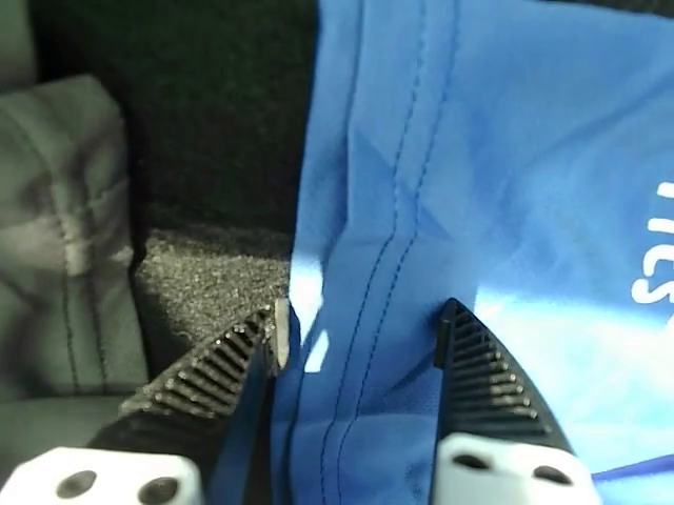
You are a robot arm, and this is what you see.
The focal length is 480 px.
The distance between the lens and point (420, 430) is 0.150 m.
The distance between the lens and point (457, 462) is 0.076 m.
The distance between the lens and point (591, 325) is 0.137 m.
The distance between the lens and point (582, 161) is 0.121 m.
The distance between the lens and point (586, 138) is 0.119 m.
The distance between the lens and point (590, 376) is 0.144 m.
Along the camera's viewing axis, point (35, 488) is 0.069 m out.
